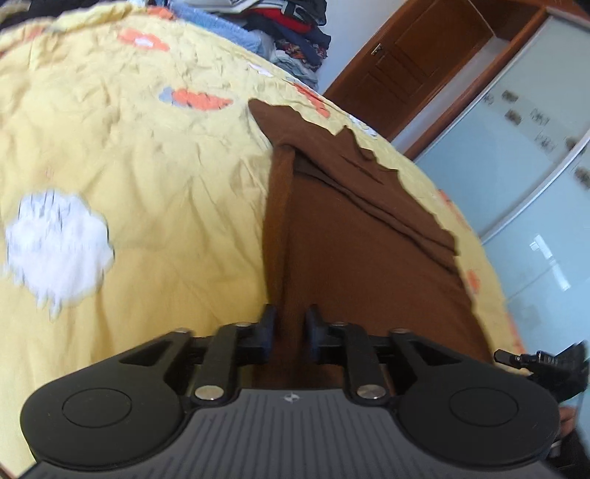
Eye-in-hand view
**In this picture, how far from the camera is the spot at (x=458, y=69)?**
2019 mm

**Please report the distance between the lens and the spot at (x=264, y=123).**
315 mm

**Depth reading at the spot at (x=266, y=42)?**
1532 mm

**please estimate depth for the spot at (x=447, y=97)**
2156 mm

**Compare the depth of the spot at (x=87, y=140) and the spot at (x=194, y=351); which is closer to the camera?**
the spot at (x=194, y=351)

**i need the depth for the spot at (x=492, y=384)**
52 mm

